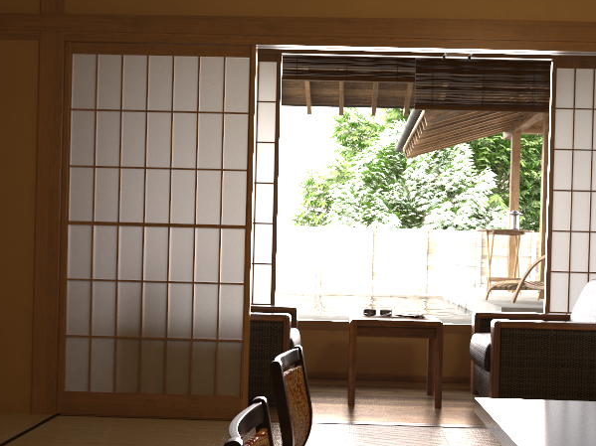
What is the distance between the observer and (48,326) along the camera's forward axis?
4.58 metres

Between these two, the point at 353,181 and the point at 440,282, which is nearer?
the point at 440,282

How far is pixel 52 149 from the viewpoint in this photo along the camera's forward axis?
4620 mm

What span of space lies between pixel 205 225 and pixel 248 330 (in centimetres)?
58

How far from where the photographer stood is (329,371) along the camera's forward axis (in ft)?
20.3

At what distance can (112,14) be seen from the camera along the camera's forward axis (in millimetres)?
4638

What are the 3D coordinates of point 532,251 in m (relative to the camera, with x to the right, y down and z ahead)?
(3.25, 0.40, 12.11)

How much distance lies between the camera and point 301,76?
6.33m

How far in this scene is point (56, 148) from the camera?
462 centimetres

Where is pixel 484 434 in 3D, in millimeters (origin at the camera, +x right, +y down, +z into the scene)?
(918, 1045, 4280)

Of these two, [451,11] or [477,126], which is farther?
[477,126]

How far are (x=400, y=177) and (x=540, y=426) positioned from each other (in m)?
15.5

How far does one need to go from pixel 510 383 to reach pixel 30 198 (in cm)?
276

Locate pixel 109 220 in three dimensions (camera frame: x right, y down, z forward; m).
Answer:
(-1.74, -0.02, 8.27)

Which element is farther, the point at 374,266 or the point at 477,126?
the point at 374,266

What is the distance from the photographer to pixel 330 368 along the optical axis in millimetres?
6177

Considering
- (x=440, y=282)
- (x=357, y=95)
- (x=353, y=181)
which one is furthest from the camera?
(x=353, y=181)

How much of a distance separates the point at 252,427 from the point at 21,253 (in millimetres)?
3119

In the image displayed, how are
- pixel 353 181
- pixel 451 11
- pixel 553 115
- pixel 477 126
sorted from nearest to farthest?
pixel 451 11 → pixel 553 115 → pixel 477 126 → pixel 353 181

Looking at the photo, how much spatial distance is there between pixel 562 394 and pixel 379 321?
1093mm

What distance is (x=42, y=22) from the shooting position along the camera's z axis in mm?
4639

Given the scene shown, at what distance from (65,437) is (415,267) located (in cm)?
864

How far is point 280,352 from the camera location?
4872 millimetres
